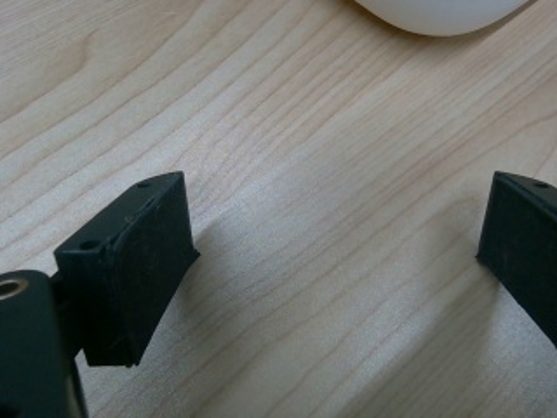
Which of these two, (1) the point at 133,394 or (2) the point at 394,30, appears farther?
(2) the point at 394,30

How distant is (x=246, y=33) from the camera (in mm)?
139

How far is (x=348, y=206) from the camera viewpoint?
4.34 inches

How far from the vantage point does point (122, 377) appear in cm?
9.8

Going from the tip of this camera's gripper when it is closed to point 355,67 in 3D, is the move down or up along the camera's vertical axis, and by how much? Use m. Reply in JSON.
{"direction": "up", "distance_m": 0.045}

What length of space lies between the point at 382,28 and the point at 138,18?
0.091 metres

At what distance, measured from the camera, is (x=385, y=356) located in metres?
0.094

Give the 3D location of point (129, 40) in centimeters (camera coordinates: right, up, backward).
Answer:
(-5.4, 6.1, -14.2)

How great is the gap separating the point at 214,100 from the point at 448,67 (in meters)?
0.082

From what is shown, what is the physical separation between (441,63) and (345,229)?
7.2 centimetres

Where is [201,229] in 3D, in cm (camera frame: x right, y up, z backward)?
(-2.2, -0.6, -11.2)

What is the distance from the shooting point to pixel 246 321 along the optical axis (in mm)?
100

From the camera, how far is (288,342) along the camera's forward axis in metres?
0.097

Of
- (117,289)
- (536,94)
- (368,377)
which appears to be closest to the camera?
(117,289)

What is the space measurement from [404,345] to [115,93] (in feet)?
0.397

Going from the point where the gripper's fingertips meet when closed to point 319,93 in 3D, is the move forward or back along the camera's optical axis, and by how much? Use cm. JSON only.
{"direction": "forward", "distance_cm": 2.0}

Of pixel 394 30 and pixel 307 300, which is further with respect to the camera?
pixel 394 30

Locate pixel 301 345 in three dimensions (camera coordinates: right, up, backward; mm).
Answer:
(6, -35, -97)

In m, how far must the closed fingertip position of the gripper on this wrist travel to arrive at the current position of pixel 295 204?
0.011

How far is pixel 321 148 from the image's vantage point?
4.66 inches

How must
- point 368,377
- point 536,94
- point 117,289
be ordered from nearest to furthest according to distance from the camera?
point 117,289, point 368,377, point 536,94

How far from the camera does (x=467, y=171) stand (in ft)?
0.365

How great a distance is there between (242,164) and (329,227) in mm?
34

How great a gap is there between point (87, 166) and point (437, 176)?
0.355 ft

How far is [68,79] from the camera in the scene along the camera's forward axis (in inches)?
5.40

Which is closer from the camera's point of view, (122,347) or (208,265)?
(122,347)

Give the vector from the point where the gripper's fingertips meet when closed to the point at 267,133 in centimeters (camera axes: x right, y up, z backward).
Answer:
(-1.8, 2.0, -1.5)
